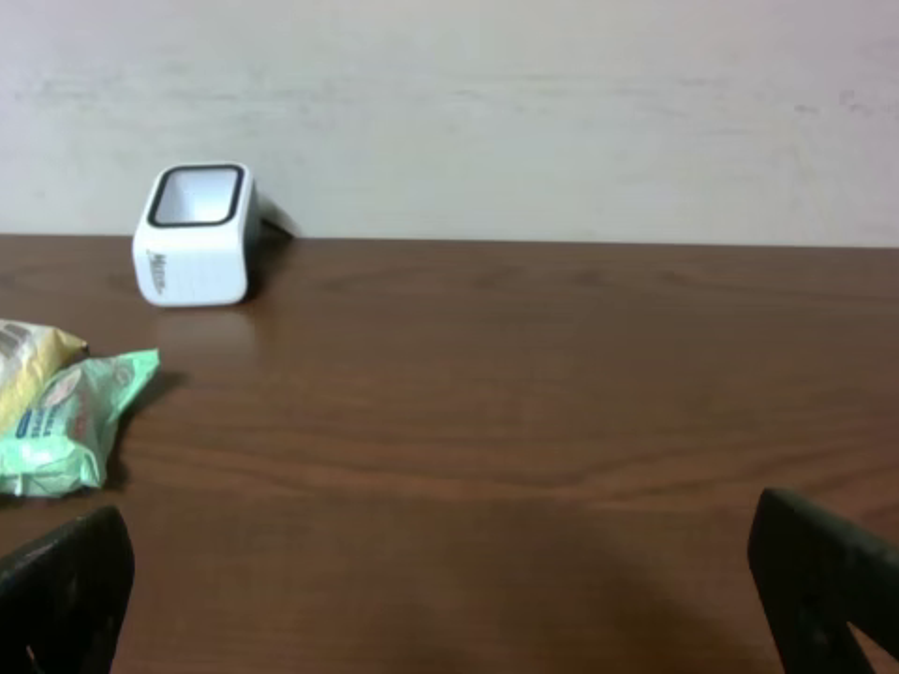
To get my fingers lined up with the white barcode scanner, which way and how far do I move sideways? No need to be exact. Answer: Just about 184 millimetres to the left.
Could you tell me how far to the left or right the green packet is from the fingers? No need to be exact. Answer: My estimate is 194 millimetres to the left.
Distance the end effector must still advance to draw even with the green packet? No need to be exact. Answer: Around 177 millimetres forward.
Give the depth of the white barcode scanner relative to the camera. No need to be exact. Answer: The depth is 479 millimetres.
